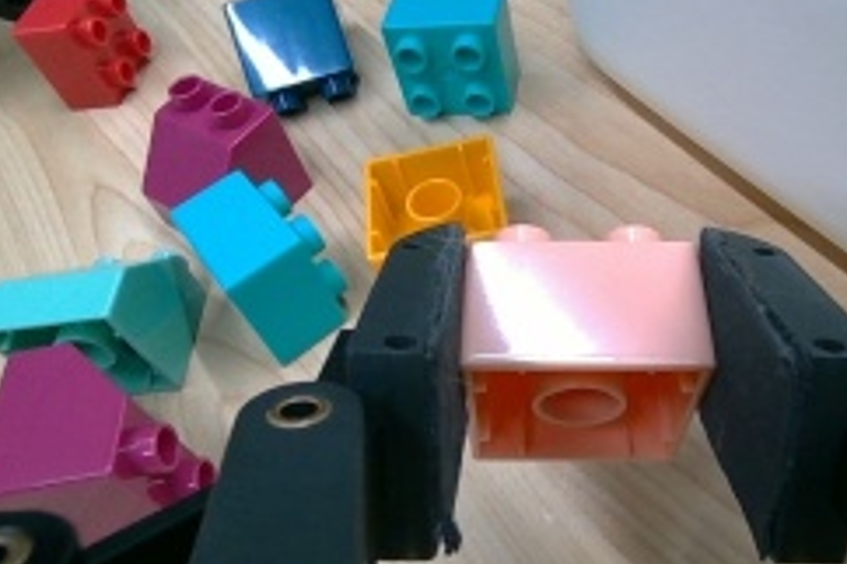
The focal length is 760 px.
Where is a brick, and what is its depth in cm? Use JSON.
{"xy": [575, 306], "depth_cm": 9.9}
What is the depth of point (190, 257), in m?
0.207
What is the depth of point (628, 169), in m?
0.201
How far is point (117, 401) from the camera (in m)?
0.142
